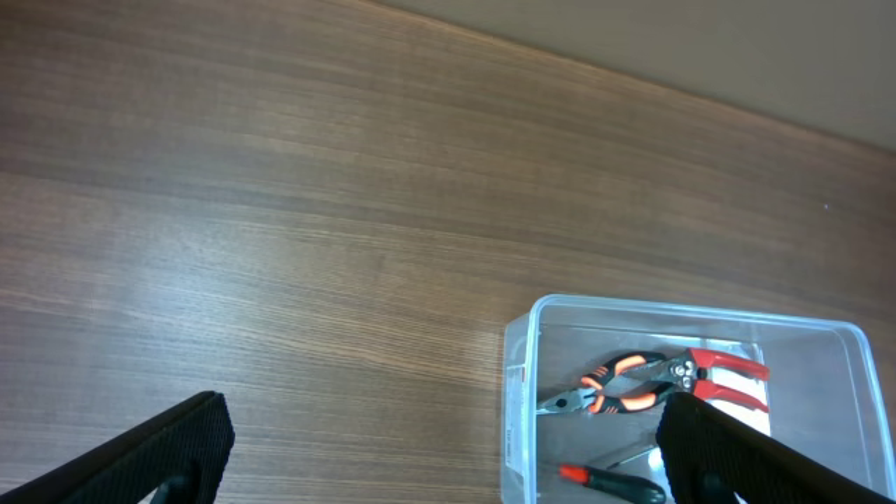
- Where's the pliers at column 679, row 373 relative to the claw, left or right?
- Right.
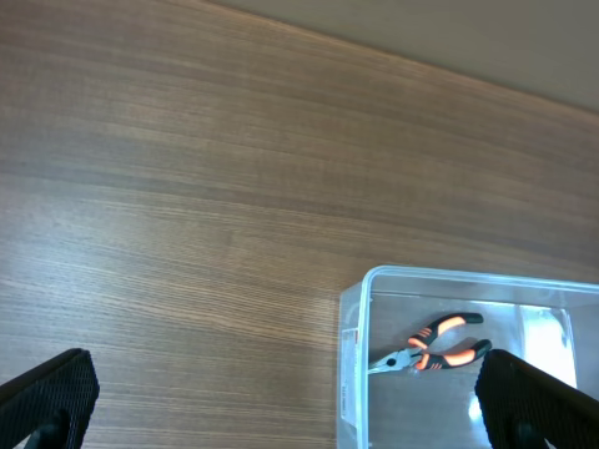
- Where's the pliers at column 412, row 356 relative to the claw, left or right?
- Right.
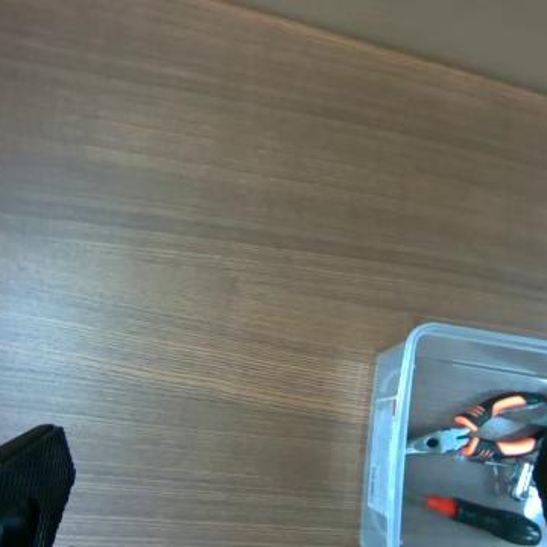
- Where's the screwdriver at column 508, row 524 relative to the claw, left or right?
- Right.
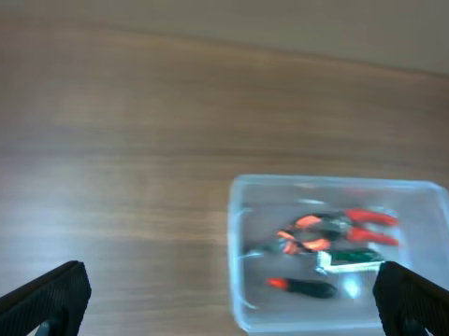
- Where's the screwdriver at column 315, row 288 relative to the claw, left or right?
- Right.
